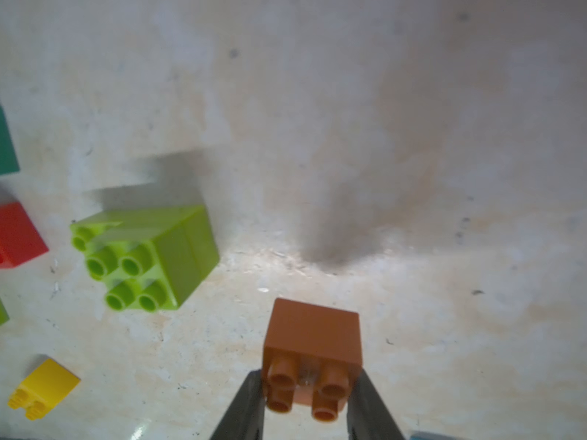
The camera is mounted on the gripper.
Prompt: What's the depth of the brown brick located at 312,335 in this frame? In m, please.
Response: 0.081

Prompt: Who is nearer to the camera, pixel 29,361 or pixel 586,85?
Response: pixel 586,85

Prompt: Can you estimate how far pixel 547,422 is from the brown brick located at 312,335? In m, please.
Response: 0.178

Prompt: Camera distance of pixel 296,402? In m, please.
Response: 0.088

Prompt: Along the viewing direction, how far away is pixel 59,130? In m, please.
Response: 0.127

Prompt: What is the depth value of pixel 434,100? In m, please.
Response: 0.088

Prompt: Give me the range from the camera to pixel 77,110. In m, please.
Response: 0.121

